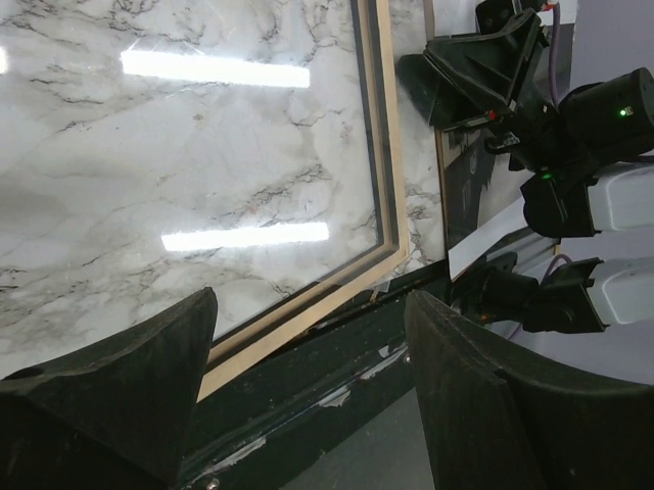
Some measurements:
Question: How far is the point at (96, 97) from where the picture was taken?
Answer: 19.6 cm

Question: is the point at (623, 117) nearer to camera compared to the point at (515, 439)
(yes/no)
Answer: No

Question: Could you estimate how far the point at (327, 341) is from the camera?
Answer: 35.6 cm

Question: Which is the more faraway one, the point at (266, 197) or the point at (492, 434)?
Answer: The point at (266, 197)

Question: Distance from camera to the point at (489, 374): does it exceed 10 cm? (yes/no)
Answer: No

